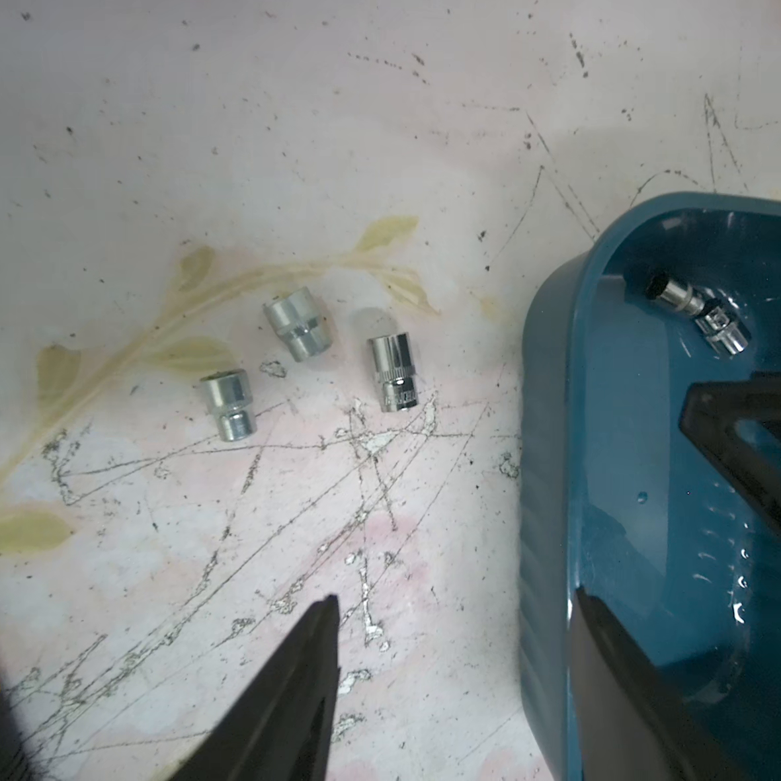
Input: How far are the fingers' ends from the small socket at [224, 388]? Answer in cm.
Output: 11.5
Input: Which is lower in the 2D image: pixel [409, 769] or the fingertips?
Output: pixel [409, 769]
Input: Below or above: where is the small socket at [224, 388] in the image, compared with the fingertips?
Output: above
